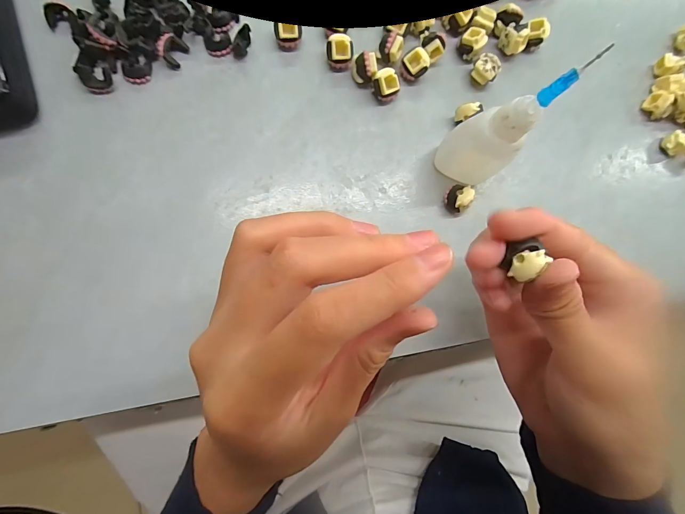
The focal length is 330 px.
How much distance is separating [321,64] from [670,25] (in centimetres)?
25.5

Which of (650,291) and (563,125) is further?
(563,125)

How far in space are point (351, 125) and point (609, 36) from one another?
19.7 cm

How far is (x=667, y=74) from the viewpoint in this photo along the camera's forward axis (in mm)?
223

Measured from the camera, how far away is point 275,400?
0.09 metres

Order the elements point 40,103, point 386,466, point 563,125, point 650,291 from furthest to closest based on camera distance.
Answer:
point 386,466 → point 563,125 → point 40,103 → point 650,291

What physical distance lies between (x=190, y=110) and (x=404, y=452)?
356 millimetres

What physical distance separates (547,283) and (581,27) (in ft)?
0.73

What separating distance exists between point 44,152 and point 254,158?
0.11 meters

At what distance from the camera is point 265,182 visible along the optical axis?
19.4cm

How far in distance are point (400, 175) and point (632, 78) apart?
0.608ft

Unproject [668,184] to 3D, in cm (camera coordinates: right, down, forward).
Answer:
(22.4, -5.0, 22.4)

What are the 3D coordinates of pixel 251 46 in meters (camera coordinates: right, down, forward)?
(-0.055, -0.128, 0.198)

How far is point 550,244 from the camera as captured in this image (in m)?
0.13

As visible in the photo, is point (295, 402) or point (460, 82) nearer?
point (295, 402)

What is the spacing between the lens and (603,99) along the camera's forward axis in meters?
0.22

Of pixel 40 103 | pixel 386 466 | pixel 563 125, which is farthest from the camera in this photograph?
pixel 386 466

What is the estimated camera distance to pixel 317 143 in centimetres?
20.1

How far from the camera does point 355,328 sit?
9.0 centimetres

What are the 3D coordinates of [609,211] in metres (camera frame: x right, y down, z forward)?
(0.178, -0.031, 0.218)

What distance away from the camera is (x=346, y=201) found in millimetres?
199

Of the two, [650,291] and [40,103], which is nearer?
[650,291]

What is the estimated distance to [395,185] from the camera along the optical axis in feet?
0.67
